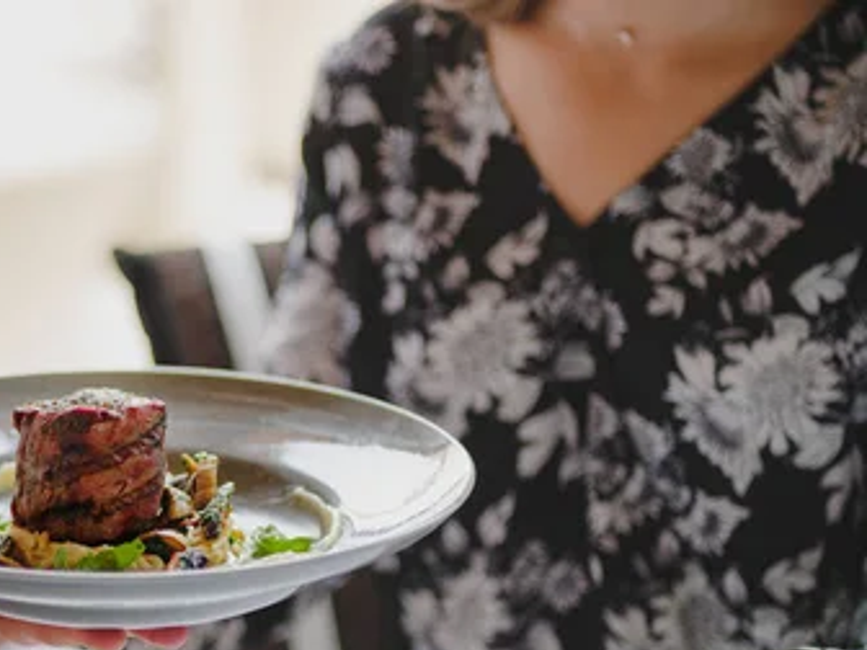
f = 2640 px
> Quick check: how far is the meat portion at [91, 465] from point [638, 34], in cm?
I'd say 52.7 cm.
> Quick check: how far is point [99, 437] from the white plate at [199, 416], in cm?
I'd say 13.3 cm.
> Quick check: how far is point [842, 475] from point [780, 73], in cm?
I'd say 19.9 cm.
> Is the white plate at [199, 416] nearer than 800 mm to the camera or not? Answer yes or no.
No
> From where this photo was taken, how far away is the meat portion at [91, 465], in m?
About 0.969 m from the camera.
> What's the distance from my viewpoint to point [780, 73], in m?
About 1.292 m from the camera.
